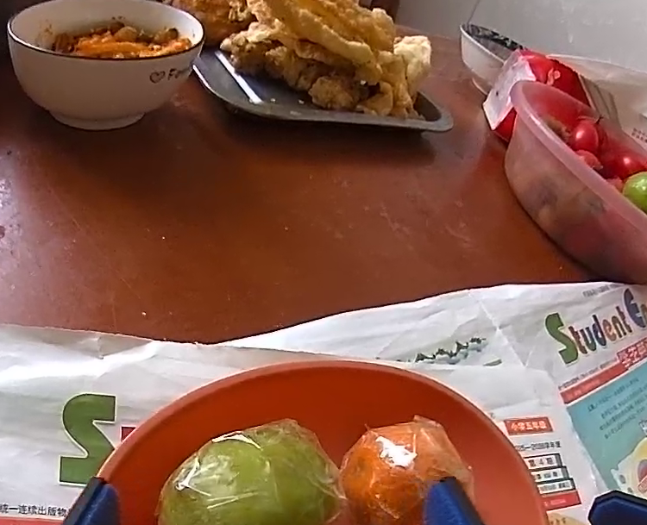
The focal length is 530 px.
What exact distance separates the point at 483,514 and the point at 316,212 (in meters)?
0.178

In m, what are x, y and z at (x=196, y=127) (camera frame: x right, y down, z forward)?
(-0.077, -0.086, 0.319)

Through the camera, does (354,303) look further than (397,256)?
No

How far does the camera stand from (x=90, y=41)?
286mm

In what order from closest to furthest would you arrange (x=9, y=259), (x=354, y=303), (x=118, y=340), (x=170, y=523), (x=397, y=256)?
1. (x=170, y=523)
2. (x=118, y=340)
3. (x=9, y=259)
4. (x=354, y=303)
5. (x=397, y=256)

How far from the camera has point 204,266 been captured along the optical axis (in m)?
0.235

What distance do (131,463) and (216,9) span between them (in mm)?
402

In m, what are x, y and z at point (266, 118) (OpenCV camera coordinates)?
(-0.036, -0.097, 0.346)

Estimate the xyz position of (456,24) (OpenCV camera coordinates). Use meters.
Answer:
(0.297, -0.531, 1.067)

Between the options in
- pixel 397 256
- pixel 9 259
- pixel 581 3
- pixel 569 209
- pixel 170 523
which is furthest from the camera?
pixel 581 3

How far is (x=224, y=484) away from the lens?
124 mm

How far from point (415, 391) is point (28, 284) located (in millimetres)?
159

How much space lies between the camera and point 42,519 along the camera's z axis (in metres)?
0.129

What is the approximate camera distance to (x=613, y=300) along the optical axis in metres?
0.331

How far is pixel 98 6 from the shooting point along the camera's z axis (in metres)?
0.304

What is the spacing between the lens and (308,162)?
1.081ft

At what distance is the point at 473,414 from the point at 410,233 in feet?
0.472

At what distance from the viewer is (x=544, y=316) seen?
0.291 m

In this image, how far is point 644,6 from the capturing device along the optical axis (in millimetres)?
745

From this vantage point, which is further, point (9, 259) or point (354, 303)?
point (354, 303)

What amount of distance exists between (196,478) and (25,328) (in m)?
0.090

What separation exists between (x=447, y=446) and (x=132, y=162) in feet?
0.708
